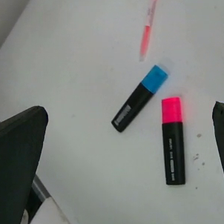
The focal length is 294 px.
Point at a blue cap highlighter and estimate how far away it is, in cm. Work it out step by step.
Pixel: (140, 98)
Edges: (115, 129), (163, 69)
Apparent span = √((163 − 115)² + (129 − 69)²) = 77 px
Real span ≈ 10.6 cm
Distance = focal length × real span / apparent span = 294 × 10.6 / 77 = 40.5 cm
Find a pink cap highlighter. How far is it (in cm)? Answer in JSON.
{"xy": [173, 140], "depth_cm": 35.0}
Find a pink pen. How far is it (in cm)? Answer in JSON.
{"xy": [149, 16], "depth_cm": 45.5}
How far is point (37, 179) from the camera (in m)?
0.475
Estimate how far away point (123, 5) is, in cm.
50.0
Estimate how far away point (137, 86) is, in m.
0.408
